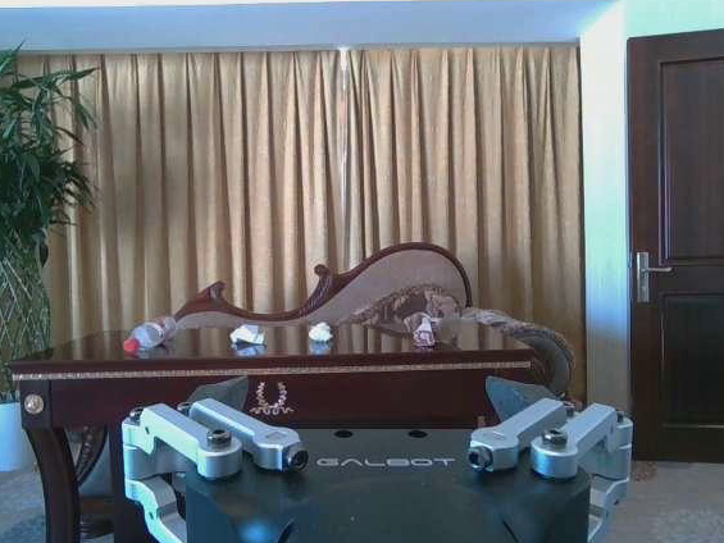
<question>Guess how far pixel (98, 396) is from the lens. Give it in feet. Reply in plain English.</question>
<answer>It's roughly 3.6 feet from the lens.</answer>
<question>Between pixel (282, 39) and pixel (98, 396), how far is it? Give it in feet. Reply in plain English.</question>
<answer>roughly 8.0 feet</answer>
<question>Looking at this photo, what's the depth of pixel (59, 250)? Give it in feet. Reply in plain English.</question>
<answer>Pixel (59, 250) sits about 10.3 feet away.</answer>
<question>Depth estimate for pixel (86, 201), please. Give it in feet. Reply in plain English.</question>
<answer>Pixel (86, 201) sits about 10.1 feet away.</answer>
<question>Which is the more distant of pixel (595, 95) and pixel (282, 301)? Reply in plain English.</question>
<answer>Pixel (282, 301) is the more distant one.</answer>
